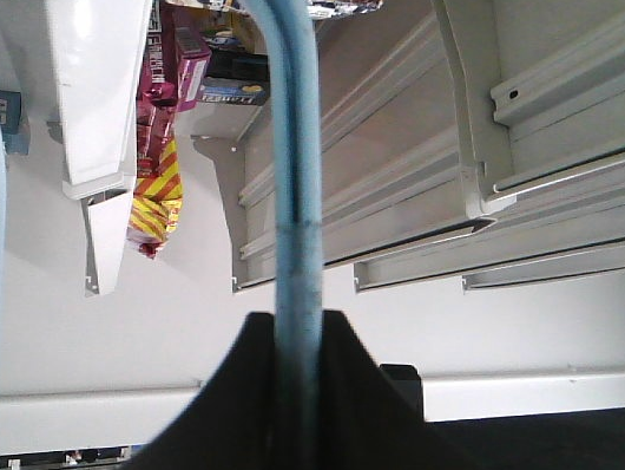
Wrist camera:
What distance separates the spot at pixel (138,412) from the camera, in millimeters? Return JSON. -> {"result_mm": 1263}
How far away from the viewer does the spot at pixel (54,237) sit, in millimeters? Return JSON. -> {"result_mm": 1209}
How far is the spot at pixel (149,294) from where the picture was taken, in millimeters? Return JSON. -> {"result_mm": 1280}
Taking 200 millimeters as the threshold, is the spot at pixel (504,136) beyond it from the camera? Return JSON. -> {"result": true}
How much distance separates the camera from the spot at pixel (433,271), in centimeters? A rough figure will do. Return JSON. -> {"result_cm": 114}
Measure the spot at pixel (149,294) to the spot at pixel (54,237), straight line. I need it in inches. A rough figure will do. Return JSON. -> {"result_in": 9}
